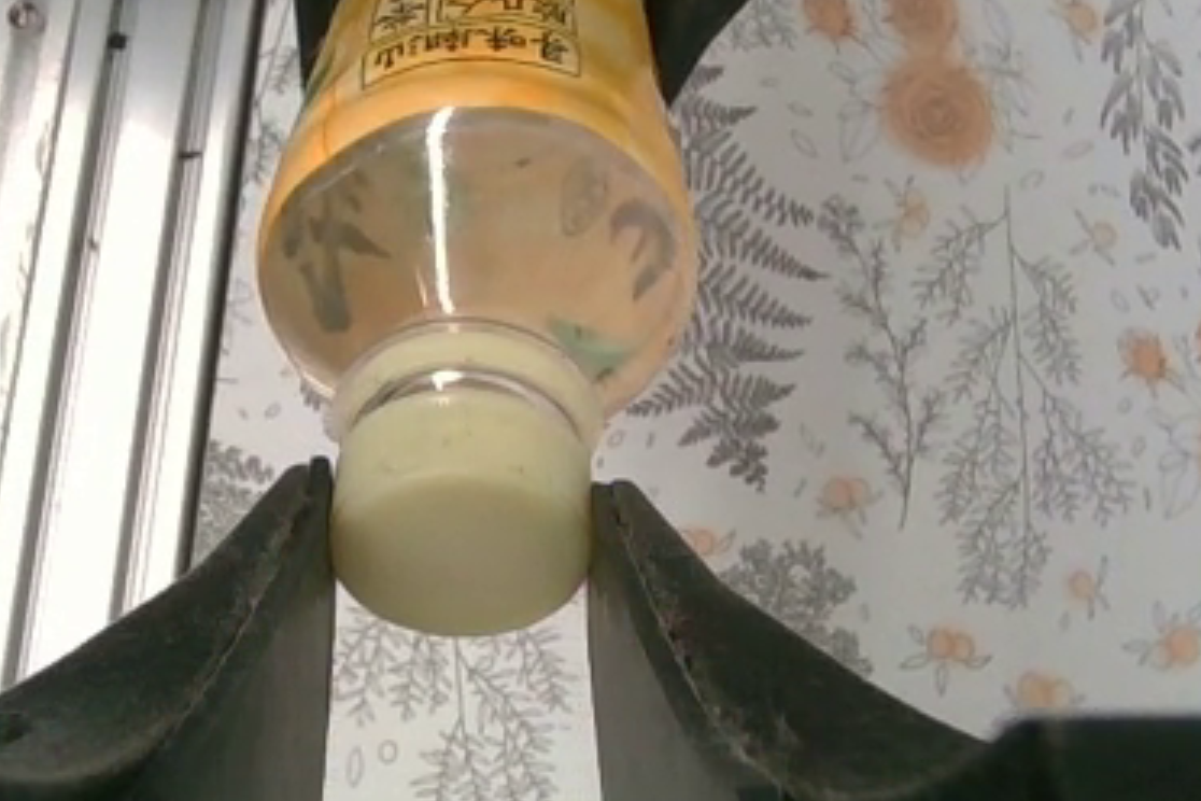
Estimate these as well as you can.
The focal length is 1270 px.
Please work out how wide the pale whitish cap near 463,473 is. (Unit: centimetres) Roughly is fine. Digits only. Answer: 3
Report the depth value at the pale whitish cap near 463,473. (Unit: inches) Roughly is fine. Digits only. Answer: 5
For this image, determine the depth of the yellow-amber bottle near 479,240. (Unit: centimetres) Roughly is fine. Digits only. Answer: 16
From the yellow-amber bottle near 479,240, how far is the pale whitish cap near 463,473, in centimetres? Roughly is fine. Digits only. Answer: 3
